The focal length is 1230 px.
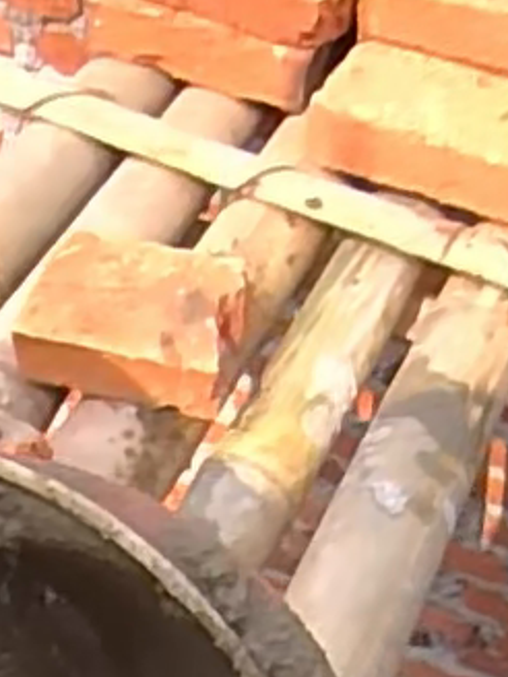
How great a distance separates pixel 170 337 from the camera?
1.979 ft

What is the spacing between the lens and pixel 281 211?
730 mm

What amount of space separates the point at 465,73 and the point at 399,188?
0.275 feet

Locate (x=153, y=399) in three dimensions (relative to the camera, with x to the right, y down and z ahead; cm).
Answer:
(-4.9, 3.0, 60.9)

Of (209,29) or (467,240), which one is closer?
(467,240)

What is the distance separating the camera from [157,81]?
0.823m

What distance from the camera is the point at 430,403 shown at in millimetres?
629

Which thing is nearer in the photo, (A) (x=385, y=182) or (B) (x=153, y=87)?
(A) (x=385, y=182)

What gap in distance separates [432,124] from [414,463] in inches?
8.63

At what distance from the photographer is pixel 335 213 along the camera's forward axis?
0.726 meters

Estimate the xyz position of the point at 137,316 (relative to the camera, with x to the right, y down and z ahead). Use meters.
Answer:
(-0.057, -0.011, 0.615)

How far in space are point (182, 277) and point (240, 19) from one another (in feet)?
0.748

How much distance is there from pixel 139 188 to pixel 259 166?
0.244 ft

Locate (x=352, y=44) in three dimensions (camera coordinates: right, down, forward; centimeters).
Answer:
(6.2, -18.5, 77.8)

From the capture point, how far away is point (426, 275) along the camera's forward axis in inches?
28.06

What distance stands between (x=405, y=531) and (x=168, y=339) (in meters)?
0.147

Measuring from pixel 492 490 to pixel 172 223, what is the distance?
61.4 centimetres

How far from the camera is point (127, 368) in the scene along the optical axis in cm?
59.8

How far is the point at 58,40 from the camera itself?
1088 millimetres

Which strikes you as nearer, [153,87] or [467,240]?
[467,240]

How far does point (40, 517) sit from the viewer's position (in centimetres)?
30.3
